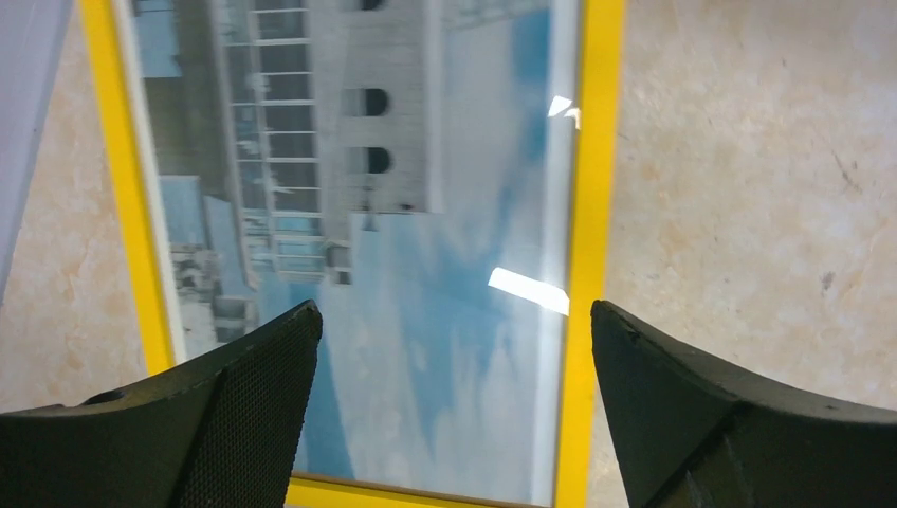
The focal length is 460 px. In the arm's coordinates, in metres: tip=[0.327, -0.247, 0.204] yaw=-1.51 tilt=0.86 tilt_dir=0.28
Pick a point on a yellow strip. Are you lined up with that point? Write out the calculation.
Yellow strip: at (602, 26)
Spot straight below the gripper: (516, 273)
Error right in the picture ≈ 0.056 m
Error up in the picture ≈ 0.165 m
Picture right, in the arm's axes = (cos(yaw), sin(yaw)) = (cos(-1.51), sin(-1.51)) = (0.061, -0.998)
Picture up, in the arm's axes = (-sin(yaw), cos(yaw)) = (0.998, 0.061)
Move = error right * picture right + error up * picture up = 0.056 * (0.061, -0.998) + 0.165 * (0.998, 0.061) = (0.168, -0.046) m
Target = tip + move = (0.327, -0.247) + (0.168, -0.046) = (0.495, -0.293) m
Length of the move = sqrt(0.168^2 + (-0.046)^2) = 0.174 m
Lined up (within 0.02 m)? 0.174 >= 0.02, so no
